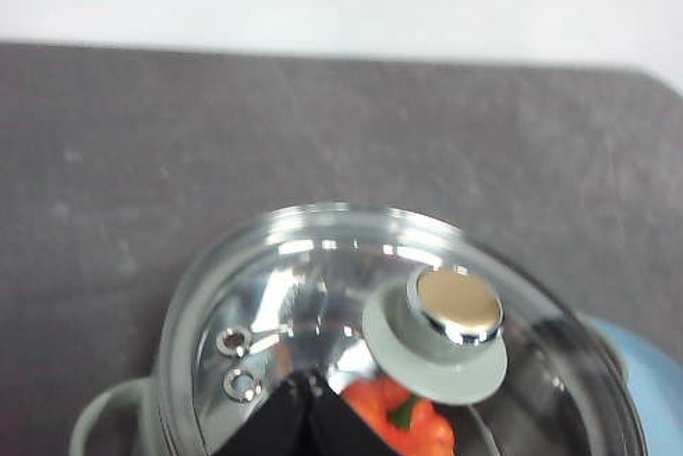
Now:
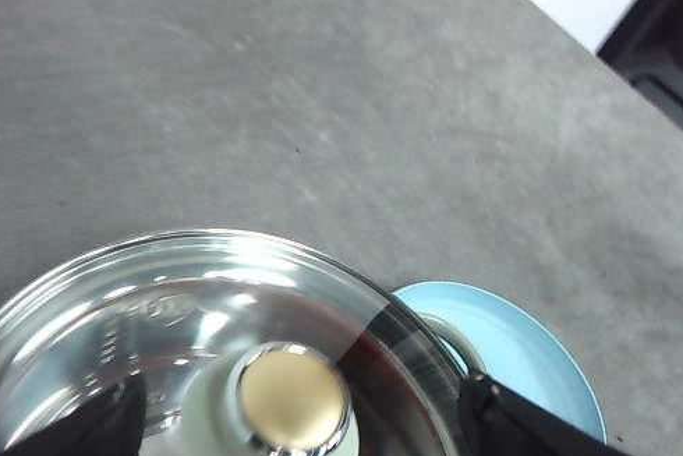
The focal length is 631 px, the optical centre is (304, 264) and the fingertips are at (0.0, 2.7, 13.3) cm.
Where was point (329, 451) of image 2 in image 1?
[489, 340]
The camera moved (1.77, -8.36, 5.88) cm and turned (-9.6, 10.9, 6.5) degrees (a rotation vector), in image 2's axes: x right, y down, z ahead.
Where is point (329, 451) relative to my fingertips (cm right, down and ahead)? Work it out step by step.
Same point in image 1: (489, 340)
Lens distortion: small
Corrected for the turn = (489, 340) rotated by (9.6, -10.9, -6.5) degrees = (365, 219)
Parallax in y = 219 − 451 = -232 px
Pixels from centre = 219 − 264 = -45 px
Depth = (focal length × move down − pixels from centre × move ahead) / parallax = (631 × (-8.36) − (-45) × 5.88) / (-232) = (-5275.16 − (-264.6)) / (-232) = -5010.56 / (-232) = 21.6 cm
Right of the camera = (x − centre x) × depth / focal length = (329 − 304) × 21.6 / 631 = 0.9 cm
Down from the camera = (y − centre y) × depth / focal length = (451 − 264) × 21.6 / 631 = 6.4 cm
From the fingertips = (right, down, depth) − fingertips = (0.9, 6.4, 21.6) − (0.0, 2.7, 13.3) = (0.9, 3.7, 8.3) cm
Between the fingers? no
